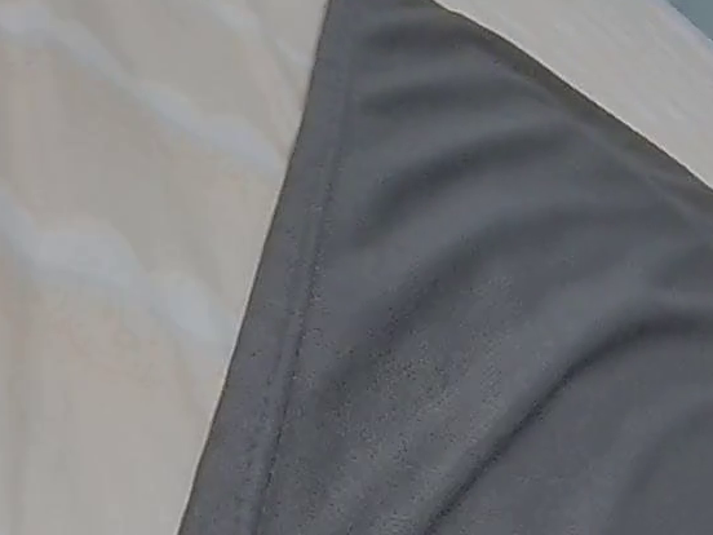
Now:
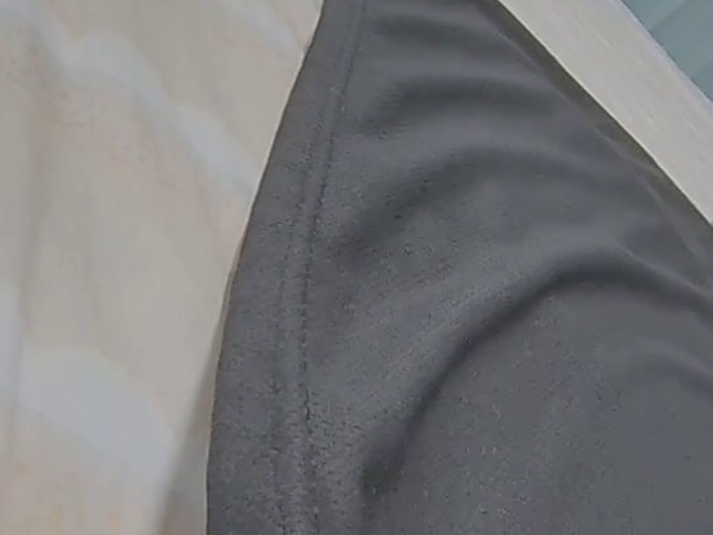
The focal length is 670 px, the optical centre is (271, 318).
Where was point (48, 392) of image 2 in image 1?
out of view
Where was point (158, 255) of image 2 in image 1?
[143, 458]
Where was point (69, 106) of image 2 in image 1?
[41, 312]
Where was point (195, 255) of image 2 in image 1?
[182, 447]
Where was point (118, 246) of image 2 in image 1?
[102, 458]
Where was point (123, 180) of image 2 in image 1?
[102, 382]
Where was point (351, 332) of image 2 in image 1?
[348, 498]
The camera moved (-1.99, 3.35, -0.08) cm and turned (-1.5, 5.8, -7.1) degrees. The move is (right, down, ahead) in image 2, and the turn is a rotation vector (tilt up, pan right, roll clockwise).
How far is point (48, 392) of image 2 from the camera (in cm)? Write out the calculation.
Same point in image 1: out of view, so can't triangulate
Depth: about 10.7 cm
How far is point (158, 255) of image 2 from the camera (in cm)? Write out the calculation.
Same point in image 1: (143, 458)
Lens distortion: small
With the camera's turn undone = (143, 458) rotated by (1.5, -5.8, 7.1) degrees = (56, 422)
Parallax in y = 422 - 255 = 167 px
Pixels from centre = 422 - 318 = 104 px
Depth = (focal length * move down - pixels from centre * move ahead) / parallax = (670 * 3.35 - 104 * (-0.08)) / 167 = (2244.5 - (-8.32)) / 167 = 2252.82 / 167 = 13.5 cm
